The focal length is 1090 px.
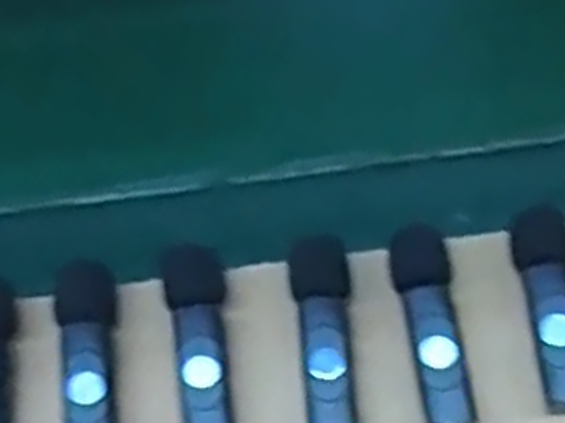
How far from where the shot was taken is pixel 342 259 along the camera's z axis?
346 millimetres

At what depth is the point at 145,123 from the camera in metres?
0.488

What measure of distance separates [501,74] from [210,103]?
0.125m

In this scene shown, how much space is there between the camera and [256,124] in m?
0.473

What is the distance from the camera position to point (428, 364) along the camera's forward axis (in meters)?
0.314

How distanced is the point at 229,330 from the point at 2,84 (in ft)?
0.772

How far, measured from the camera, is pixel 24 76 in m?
0.518

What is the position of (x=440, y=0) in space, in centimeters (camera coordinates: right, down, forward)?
(6.8, -9.0, 47.6)

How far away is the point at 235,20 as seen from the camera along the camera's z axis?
0.495 meters

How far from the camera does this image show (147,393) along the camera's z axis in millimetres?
331

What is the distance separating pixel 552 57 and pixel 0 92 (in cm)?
24.9

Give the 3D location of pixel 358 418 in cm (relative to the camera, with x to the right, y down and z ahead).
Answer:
(2.2, 6.1, 32.0)

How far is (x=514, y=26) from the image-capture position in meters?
0.461

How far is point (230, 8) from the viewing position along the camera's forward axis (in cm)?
49.9

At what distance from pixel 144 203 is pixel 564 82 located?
0.175 m

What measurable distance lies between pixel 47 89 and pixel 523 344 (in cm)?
27.2

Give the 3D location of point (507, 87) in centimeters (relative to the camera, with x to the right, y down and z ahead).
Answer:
(9.2, -5.0, 44.5)
